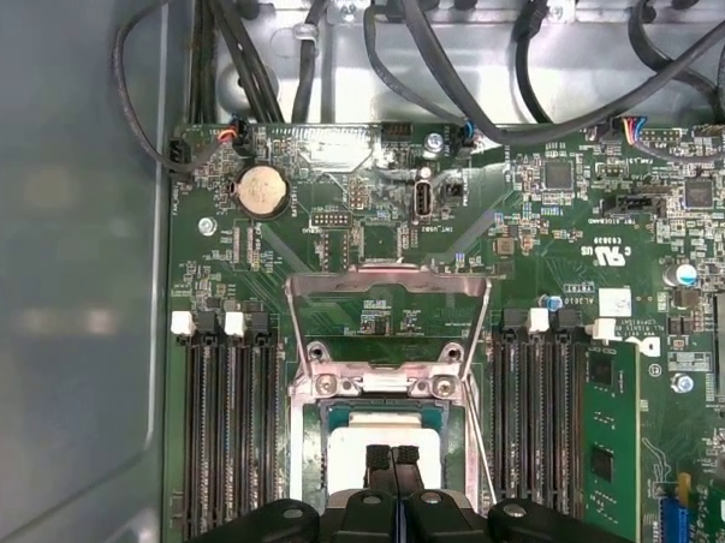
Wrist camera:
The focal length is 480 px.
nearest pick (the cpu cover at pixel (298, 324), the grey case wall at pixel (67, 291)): the grey case wall
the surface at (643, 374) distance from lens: 19.1 cm
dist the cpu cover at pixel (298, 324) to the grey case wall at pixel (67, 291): 8.2 cm
